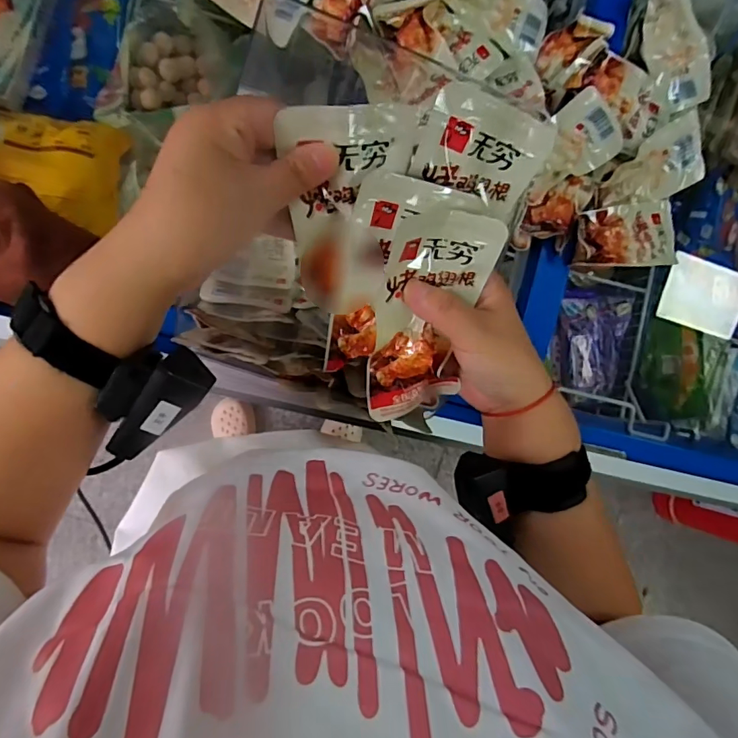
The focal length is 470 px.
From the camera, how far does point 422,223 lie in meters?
0.288

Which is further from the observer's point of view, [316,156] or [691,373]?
[691,373]

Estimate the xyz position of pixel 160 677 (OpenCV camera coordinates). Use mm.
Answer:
(-71, 104, 150)

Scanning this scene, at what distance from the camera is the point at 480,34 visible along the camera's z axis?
54.6 centimetres

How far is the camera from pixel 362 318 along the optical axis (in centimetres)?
32.3

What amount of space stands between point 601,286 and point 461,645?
2.419 ft

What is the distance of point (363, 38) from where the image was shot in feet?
1.651

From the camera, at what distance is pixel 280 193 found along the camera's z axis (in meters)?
0.248

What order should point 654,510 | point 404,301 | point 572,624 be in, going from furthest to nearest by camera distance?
point 654,510 → point 404,301 → point 572,624

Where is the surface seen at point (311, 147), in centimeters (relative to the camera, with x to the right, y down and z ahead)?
(-3.1, -11.8, 25.8)

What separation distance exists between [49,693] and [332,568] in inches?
4.27

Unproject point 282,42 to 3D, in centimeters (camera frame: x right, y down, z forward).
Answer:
(-8.9, -33.1, 49.2)

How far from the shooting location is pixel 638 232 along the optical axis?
74.8 centimetres

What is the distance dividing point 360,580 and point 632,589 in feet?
0.849

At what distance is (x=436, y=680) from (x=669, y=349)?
2.523 ft

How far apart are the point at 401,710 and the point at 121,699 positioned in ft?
0.318

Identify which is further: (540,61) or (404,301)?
(540,61)

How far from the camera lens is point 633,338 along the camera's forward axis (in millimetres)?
788

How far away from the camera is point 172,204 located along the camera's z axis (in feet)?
0.760

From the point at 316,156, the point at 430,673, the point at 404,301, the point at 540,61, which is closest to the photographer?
the point at 430,673

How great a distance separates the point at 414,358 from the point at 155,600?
21.7cm

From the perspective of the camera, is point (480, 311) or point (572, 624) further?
point (480, 311)

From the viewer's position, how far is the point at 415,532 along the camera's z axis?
0.772 feet
